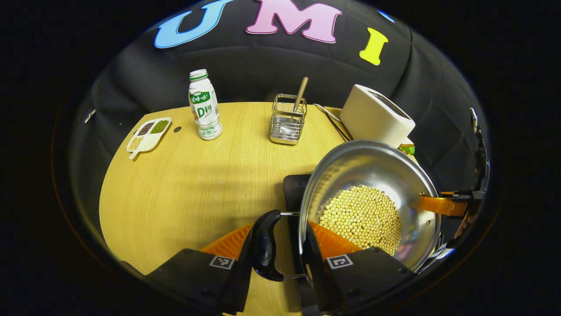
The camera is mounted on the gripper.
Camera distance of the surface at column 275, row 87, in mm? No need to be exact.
521 millimetres.
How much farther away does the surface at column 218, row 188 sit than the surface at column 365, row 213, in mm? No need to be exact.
69 millimetres.
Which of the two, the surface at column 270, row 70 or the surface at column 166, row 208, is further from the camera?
The surface at column 270, row 70.
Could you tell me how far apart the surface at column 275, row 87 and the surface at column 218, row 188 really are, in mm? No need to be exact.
504 millimetres.
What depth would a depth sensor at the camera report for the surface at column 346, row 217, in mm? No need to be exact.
178 millimetres.
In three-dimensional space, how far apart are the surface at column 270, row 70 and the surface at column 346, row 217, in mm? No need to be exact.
594 millimetres.
